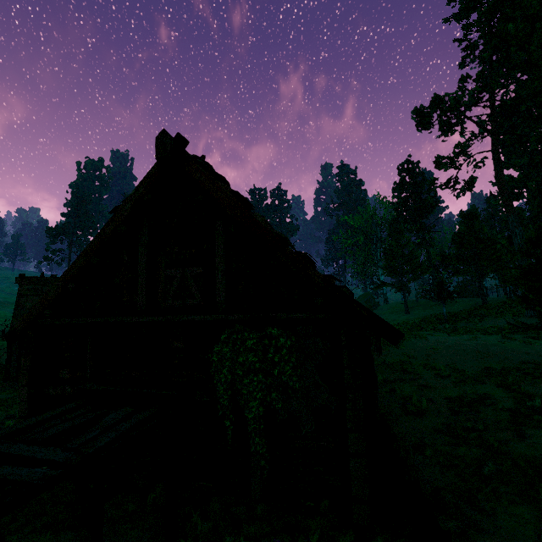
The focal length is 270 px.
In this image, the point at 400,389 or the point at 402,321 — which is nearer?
the point at 400,389

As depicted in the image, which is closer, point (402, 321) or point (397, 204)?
point (402, 321)

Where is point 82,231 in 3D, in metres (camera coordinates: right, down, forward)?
(-47.98, -10.03, 69.00)

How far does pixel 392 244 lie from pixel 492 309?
15610mm

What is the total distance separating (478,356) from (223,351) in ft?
47.4

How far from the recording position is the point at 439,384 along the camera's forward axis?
10.6 metres

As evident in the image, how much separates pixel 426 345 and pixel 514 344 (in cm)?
576

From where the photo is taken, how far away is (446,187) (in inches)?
1178

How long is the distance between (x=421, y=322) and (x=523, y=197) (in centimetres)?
4784

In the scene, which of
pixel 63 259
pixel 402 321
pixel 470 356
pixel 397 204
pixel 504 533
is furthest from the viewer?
pixel 63 259

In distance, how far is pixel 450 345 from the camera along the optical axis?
1617cm

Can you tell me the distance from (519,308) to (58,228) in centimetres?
8315

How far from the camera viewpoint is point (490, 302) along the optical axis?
31219 mm

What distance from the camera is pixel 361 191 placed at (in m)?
78.5

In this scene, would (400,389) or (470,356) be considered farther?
(470,356)

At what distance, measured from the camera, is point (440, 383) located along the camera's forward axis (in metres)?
10.7

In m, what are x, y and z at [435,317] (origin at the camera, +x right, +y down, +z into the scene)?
(19.44, 5.45, 31.98)

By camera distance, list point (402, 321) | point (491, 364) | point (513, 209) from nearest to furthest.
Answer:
1. point (491, 364)
2. point (513, 209)
3. point (402, 321)

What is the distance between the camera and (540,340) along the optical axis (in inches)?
680

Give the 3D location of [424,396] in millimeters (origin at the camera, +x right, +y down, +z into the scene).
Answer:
(5446, 4456, 9602)

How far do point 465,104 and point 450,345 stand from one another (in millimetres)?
26258

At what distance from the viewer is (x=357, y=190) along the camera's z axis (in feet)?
253

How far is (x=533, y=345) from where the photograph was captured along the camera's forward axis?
16359mm
